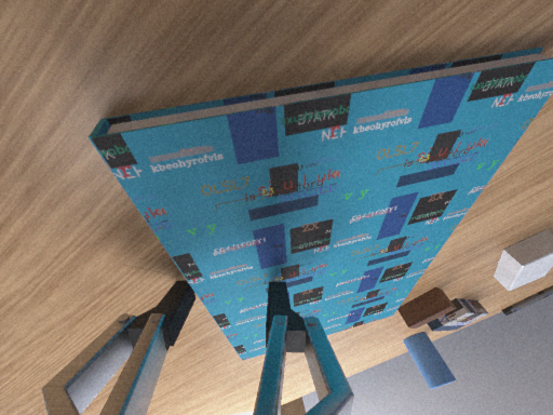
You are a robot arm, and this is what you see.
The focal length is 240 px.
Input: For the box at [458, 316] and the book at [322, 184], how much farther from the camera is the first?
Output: 0.216 m
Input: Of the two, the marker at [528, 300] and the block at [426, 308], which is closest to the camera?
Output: The block
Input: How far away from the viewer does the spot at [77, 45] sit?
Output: 0.062 m
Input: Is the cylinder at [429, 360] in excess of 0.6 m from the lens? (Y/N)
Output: N
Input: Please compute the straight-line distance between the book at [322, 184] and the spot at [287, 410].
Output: 1.973 m
